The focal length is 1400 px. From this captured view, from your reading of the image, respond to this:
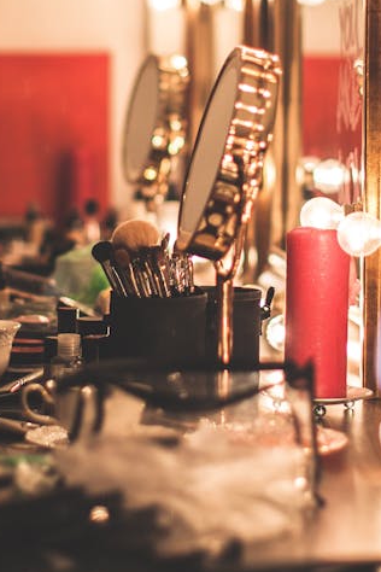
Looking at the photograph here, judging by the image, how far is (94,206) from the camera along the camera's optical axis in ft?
12.1

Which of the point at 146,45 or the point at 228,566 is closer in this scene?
the point at 228,566

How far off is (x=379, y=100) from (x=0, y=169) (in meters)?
2.41

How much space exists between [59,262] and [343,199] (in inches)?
29.2

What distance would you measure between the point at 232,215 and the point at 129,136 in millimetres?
1898

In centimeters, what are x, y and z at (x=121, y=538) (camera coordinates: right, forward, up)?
(-6, 120, -21)

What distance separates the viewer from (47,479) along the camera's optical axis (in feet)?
4.59

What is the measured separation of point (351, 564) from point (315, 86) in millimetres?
1616

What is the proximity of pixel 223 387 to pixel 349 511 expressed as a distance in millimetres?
308

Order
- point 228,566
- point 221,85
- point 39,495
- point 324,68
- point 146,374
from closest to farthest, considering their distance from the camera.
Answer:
point 228,566 < point 39,495 < point 146,374 < point 221,85 < point 324,68

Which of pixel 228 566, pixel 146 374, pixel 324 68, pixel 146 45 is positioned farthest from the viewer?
pixel 146 45

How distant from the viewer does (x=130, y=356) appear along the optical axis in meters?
1.86

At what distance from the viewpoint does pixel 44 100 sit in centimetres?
424

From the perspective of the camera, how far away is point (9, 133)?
424 centimetres

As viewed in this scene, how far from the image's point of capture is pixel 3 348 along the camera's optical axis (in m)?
2.05

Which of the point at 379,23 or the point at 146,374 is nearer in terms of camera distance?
the point at 146,374

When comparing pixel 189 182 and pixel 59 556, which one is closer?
pixel 59 556

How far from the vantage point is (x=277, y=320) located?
2201 millimetres

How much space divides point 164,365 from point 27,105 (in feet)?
9.36

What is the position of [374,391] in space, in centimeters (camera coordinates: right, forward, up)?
(26, 199, -15)

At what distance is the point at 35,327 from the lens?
8.02 ft

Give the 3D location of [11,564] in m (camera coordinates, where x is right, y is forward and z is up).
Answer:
(-0.15, 1.18, -0.23)

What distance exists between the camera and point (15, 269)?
3116 mm
